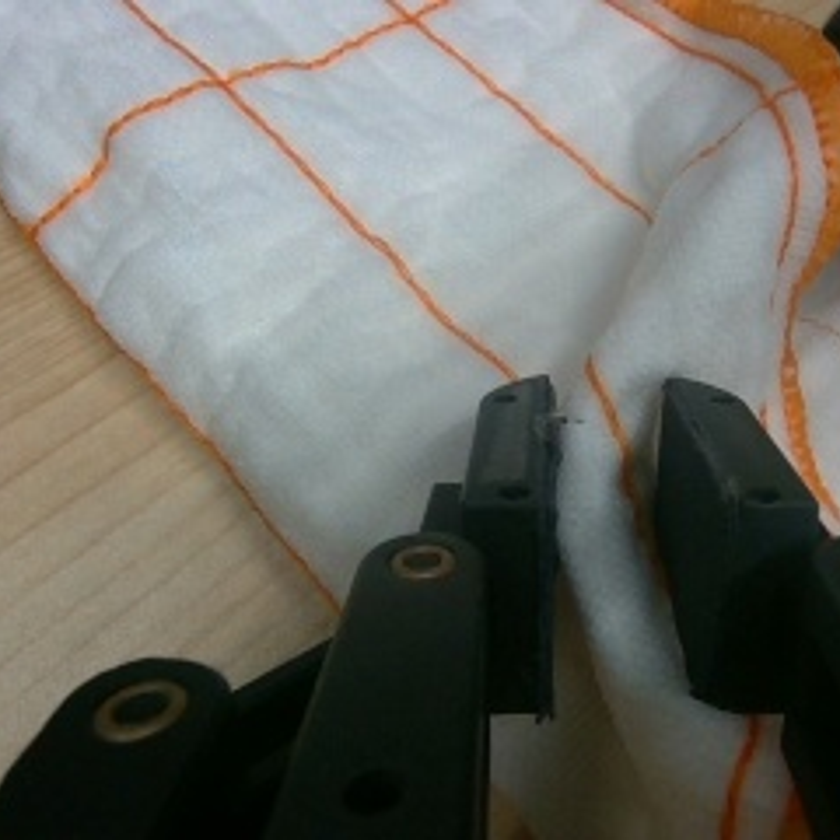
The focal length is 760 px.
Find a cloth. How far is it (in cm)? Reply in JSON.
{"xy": [320, 211], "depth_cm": 12.6}
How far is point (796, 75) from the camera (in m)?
0.104
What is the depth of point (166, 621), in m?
0.110
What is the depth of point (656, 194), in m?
0.141
